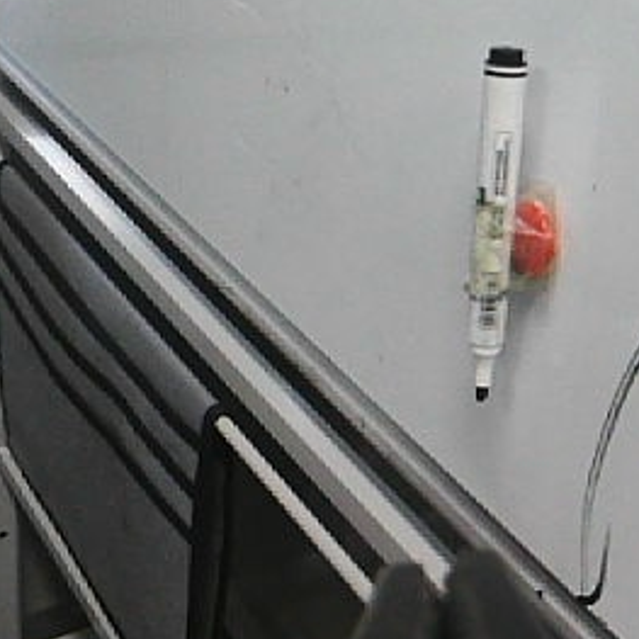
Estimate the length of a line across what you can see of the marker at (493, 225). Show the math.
Physical size ≈ 13.3 cm
Edges: (480, 399), (507, 46)
Size in pixels = √((507 − 480)² + (399 − 46)²) = 354 px
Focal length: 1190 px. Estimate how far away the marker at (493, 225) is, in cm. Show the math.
Depth = focal length × physical size / size in pixels = 1190 × 13.3 / 354 = 44.7 cm
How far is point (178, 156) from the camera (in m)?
0.70
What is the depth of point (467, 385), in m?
0.50
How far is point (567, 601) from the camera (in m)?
0.47
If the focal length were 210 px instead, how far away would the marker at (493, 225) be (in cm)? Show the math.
Depth = focal length × physical size / size in pixels = 210 × 13.3 / 354 = 7.9 cm
